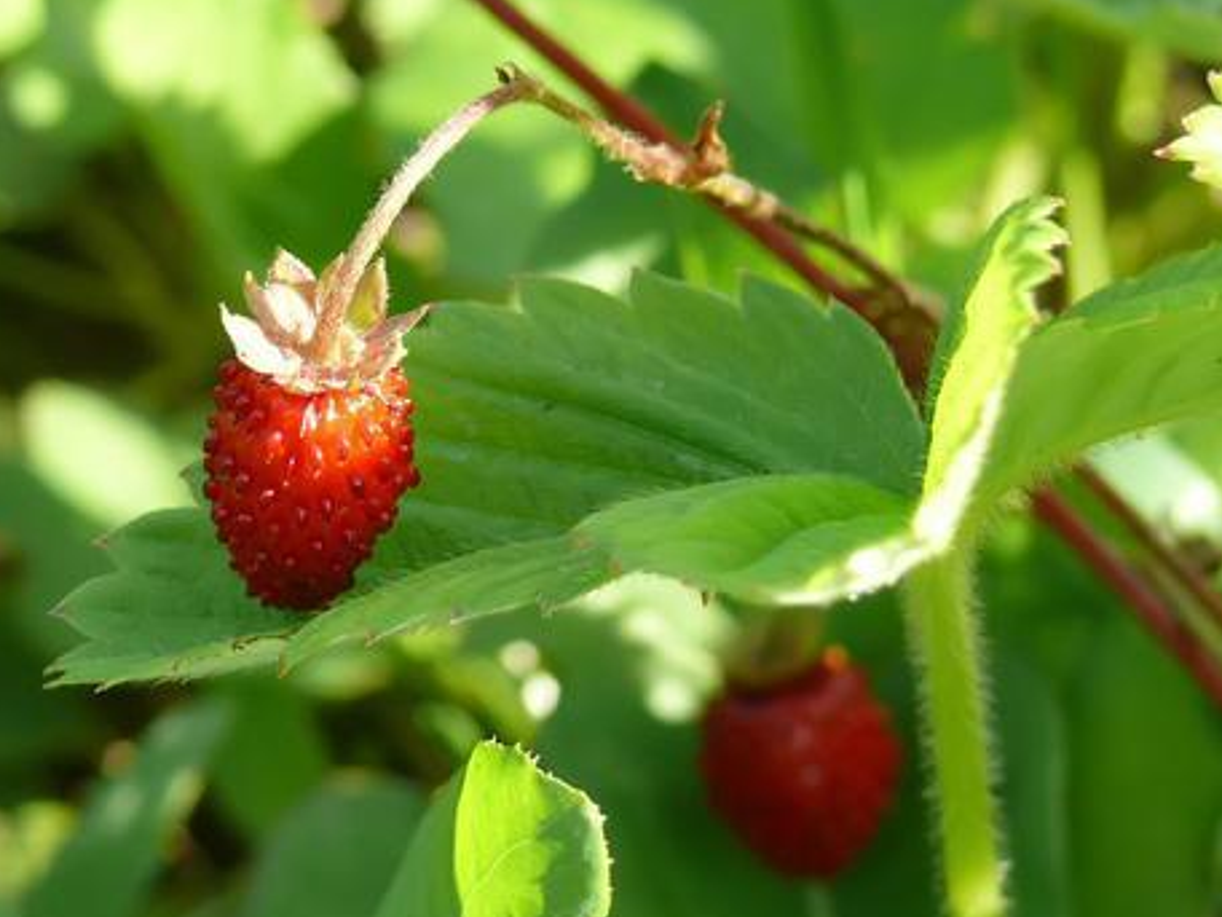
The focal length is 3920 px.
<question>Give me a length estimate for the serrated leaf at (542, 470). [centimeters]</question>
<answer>4.7 cm.</answer>
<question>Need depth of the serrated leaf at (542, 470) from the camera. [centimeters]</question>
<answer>21.1 cm.</answer>
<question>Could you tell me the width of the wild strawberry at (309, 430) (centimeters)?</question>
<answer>1.0 cm.</answer>
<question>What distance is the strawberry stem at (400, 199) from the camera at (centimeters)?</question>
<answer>19.8 cm.</answer>
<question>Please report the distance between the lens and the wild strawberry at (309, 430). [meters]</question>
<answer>0.199 m.</answer>
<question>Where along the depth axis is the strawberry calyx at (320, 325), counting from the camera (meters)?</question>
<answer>0.201 m.</answer>
